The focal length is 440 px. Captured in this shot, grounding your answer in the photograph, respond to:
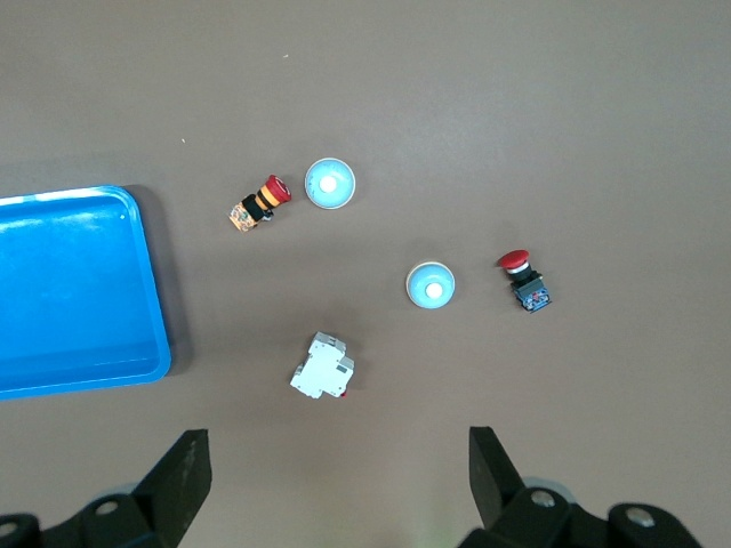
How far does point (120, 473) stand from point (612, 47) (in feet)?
2.927

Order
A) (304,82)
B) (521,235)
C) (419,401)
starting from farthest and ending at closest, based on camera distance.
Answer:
(419,401) → (521,235) → (304,82)

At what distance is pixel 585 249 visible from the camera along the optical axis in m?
0.585

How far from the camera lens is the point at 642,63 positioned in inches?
21.15

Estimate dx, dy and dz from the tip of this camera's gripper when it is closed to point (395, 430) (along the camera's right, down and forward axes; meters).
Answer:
(0.051, 0.166, 0.477)

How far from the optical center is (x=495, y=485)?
11.7 cm

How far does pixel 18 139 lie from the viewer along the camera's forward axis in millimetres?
559

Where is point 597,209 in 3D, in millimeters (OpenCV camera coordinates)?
(300, -87, 574)

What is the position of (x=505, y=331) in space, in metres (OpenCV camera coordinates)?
(0.189, 0.077, 0.609)

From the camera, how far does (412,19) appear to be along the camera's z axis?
20.82 inches

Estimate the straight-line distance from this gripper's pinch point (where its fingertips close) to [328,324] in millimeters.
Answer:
447

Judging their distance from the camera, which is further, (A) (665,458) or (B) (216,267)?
(A) (665,458)

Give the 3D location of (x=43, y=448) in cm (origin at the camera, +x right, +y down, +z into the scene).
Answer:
(-48.1, 25.6, 64.9)

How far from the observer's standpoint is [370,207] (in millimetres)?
575

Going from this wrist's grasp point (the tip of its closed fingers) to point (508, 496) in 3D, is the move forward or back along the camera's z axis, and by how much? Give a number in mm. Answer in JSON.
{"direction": "back", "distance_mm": 50}

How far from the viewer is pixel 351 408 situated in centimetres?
63.4

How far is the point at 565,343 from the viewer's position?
2.007 feet

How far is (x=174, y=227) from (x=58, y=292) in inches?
7.44

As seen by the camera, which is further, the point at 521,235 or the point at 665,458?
the point at 665,458

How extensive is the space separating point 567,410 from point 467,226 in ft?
1.006

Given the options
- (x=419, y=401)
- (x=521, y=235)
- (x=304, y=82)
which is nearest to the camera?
(x=304, y=82)

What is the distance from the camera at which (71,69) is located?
54.2 cm

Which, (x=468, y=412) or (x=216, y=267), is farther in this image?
(x=468, y=412)

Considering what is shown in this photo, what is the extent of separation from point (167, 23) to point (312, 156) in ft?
0.768

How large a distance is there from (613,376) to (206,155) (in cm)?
63.2

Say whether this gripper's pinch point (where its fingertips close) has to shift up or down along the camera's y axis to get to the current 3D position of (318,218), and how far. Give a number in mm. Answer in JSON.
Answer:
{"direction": "up", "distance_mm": 134}

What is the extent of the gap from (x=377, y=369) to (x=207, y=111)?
0.407 meters
